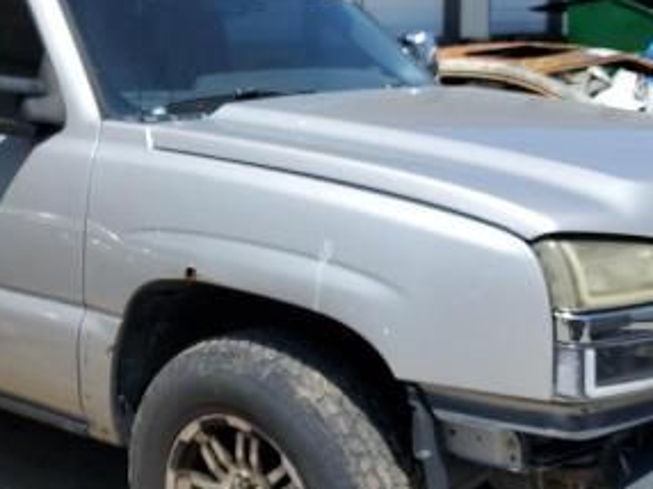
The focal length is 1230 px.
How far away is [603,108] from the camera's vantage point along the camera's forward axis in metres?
4.22

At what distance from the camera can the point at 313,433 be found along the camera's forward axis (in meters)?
2.96

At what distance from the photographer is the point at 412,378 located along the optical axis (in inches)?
112

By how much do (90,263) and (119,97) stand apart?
51cm

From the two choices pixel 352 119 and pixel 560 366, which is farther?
pixel 352 119

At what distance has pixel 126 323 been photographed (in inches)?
134

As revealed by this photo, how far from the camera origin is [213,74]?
12.7 feet

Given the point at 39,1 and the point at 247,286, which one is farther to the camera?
the point at 39,1

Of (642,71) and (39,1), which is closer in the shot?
(39,1)

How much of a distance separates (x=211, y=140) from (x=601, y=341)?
1134 mm

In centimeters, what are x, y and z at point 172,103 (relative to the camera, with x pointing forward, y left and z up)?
(364, 46, 42)

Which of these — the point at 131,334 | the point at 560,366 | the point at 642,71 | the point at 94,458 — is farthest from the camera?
the point at 642,71

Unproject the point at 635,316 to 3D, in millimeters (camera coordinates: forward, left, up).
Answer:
(2827, -678, -156)

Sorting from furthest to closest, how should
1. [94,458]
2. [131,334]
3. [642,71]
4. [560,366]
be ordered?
1. [642,71]
2. [94,458]
3. [131,334]
4. [560,366]

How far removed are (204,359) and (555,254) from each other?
95 centimetres

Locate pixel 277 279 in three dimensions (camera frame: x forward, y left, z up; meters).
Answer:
(3.02, 0.12, -0.09)

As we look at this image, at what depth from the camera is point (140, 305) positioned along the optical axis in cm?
339

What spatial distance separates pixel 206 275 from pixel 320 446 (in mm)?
534

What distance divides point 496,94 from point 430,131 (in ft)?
3.62

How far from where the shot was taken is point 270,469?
3.18m

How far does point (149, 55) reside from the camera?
3.76 meters

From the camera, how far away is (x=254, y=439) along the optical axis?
3144 millimetres

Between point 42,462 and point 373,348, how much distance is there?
207cm
